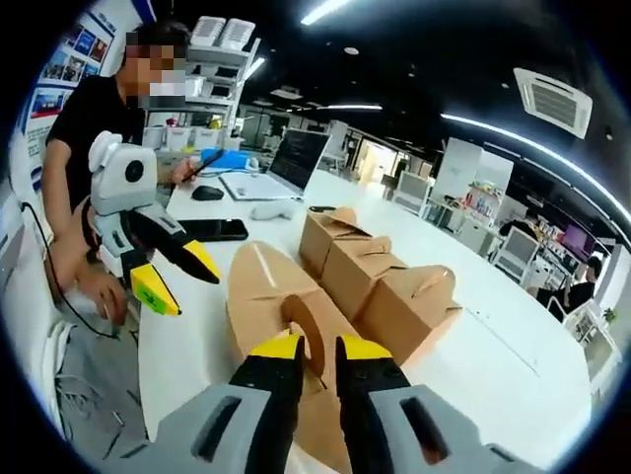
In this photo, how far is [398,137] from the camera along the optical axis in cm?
499.7

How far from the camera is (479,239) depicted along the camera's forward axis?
7.747 ft

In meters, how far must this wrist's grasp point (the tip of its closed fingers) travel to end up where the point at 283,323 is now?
0.050

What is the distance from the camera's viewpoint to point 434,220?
4.124 meters

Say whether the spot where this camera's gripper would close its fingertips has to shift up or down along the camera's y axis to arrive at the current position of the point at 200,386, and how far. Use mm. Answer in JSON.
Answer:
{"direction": "down", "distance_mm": 87}

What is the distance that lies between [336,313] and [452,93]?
391.9 centimetres

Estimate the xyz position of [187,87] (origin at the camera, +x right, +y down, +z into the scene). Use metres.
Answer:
(-1.338, -1.538, 1.362)

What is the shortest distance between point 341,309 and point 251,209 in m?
0.393

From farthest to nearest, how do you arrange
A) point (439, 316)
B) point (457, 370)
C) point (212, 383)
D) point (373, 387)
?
point (457, 370)
point (439, 316)
point (212, 383)
point (373, 387)

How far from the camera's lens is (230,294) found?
0.534ft

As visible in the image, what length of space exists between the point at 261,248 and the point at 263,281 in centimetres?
4.9

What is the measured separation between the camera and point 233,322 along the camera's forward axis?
0.139 m

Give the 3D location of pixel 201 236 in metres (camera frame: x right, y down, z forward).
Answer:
(-0.228, -0.004, 0.356)

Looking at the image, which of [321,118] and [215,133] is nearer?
[215,133]

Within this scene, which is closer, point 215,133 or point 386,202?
point 386,202

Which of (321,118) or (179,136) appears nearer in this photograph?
(179,136)

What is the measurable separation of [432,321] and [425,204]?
9.215 ft

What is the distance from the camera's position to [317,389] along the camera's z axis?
11.2cm

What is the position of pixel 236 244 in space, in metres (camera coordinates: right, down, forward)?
(-0.163, 0.011, 0.385)

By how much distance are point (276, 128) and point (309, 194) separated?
17.693ft

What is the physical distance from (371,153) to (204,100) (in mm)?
4824

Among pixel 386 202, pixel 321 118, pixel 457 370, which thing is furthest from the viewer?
pixel 321 118

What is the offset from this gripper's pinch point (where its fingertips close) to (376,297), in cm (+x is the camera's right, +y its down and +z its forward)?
(6.2, 2.1, 12.7)

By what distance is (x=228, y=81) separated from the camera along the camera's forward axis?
91.93 inches

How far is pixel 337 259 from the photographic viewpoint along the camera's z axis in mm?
308

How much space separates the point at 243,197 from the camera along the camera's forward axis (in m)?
0.598

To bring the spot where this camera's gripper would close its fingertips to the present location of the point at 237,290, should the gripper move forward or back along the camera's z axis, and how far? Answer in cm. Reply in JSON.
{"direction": "forward", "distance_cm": 4.2}
